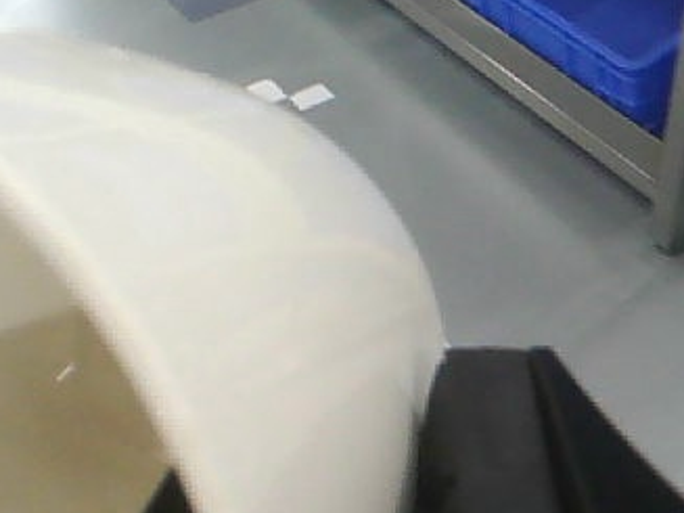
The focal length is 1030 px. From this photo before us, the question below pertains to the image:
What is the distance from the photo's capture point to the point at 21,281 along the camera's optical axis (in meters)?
0.166

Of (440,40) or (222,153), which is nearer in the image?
(222,153)

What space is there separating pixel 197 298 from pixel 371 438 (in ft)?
0.074

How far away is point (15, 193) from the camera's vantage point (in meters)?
0.082

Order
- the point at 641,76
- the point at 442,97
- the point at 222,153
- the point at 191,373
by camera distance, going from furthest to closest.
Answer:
the point at 442,97 → the point at 641,76 → the point at 222,153 → the point at 191,373

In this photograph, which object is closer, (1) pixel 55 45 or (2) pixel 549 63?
(1) pixel 55 45

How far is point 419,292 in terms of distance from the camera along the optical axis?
0.125 metres

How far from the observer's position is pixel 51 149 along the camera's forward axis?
8.9cm

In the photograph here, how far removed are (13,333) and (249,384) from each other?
0.306ft

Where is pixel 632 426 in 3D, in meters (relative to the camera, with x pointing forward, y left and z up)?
(1.244, -0.344, -0.199)

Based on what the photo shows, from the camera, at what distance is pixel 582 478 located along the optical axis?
3.53 inches

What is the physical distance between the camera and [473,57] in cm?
160.7

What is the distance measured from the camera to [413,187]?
1.560m

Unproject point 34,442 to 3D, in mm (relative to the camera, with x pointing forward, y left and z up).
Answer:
(172, 49, -29)

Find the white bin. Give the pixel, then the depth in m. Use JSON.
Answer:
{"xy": [32, 302], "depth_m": 0.167}

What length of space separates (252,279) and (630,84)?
4.205 feet

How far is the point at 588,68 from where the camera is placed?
1.362 metres

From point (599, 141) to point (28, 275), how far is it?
1.331 meters
